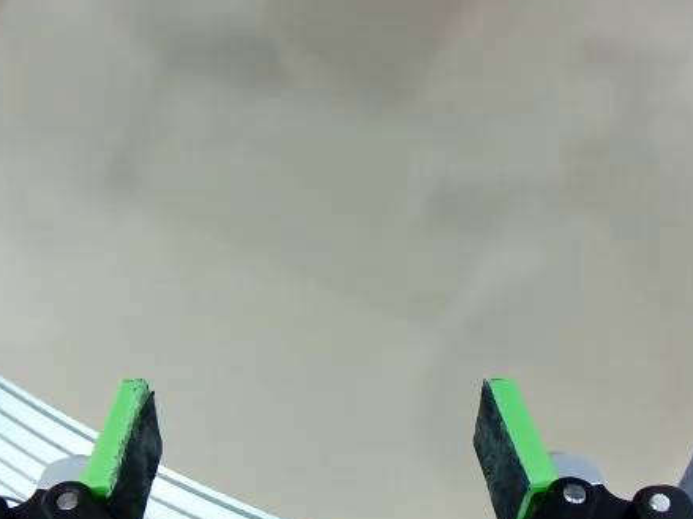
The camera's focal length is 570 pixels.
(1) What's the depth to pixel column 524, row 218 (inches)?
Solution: 14.8 inches
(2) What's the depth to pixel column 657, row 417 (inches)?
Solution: 14.8 inches
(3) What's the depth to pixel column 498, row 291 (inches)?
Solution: 14.8 inches
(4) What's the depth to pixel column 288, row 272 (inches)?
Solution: 15.1 inches
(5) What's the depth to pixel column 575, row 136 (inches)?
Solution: 14.6 inches
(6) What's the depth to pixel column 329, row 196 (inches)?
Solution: 14.9 inches
